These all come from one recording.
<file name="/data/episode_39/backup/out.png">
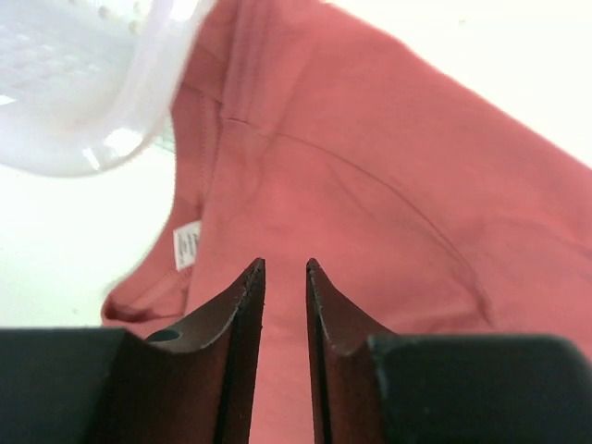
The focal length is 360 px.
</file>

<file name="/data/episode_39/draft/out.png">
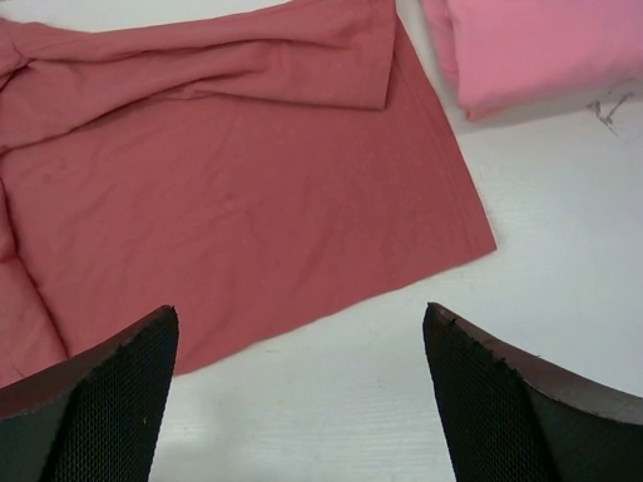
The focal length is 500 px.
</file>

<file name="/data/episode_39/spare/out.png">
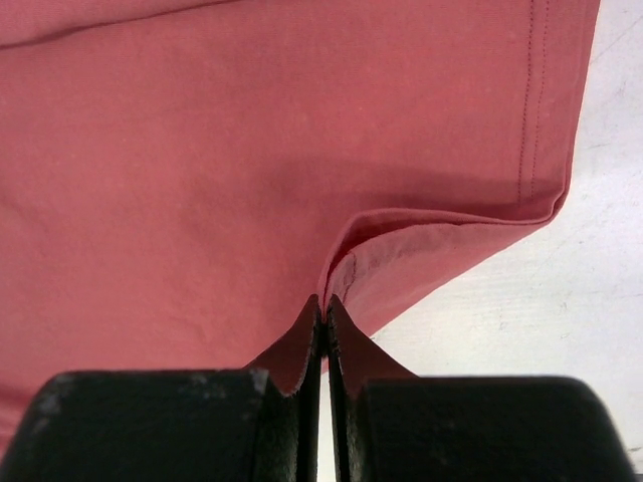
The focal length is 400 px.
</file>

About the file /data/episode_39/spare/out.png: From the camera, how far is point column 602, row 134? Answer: About 18.2 cm.
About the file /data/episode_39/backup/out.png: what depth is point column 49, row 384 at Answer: About 3.1 cm.
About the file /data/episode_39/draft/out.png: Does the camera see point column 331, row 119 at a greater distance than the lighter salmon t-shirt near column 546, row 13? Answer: Yep.
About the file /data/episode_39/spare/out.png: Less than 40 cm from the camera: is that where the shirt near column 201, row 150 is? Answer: Yep.
